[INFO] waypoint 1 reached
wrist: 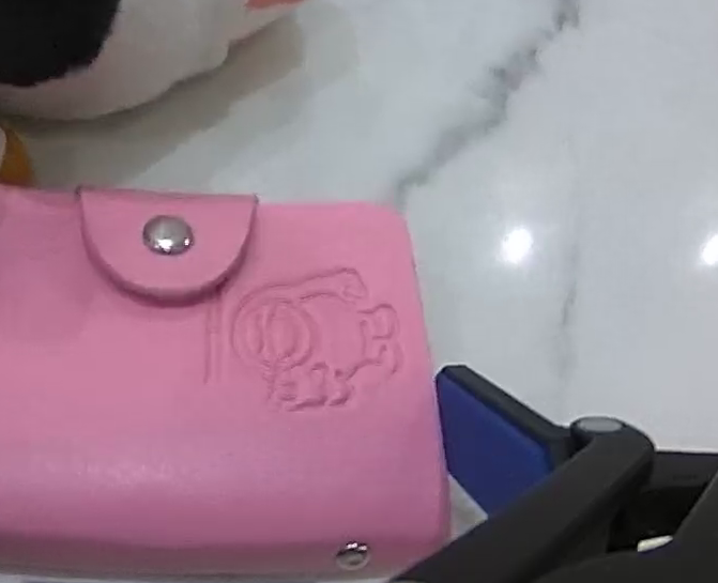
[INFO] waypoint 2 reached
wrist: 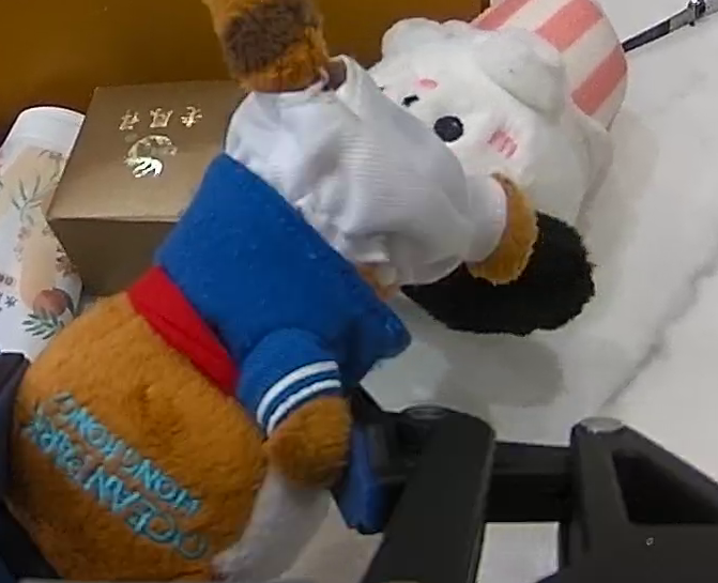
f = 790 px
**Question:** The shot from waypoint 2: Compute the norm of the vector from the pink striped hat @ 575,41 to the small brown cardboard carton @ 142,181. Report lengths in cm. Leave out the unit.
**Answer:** 12.2

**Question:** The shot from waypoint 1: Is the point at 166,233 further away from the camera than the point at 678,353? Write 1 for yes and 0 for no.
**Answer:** 0

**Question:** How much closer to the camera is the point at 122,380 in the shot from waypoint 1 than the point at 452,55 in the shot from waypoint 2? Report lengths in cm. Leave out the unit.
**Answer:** 7.3

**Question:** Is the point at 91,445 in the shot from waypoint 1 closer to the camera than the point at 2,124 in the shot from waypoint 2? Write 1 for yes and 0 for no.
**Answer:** 1

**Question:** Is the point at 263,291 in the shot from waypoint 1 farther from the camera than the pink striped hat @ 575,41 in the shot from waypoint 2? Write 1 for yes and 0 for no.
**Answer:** 0

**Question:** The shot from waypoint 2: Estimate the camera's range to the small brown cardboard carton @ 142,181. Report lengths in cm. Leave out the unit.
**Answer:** 20.2

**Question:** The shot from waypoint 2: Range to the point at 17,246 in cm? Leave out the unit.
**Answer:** 21.6

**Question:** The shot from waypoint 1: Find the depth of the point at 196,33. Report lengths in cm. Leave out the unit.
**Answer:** 16.1

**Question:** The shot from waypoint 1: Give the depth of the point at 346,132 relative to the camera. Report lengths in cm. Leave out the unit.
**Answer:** 19.6

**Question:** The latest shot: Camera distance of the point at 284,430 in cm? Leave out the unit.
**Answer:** 10.3

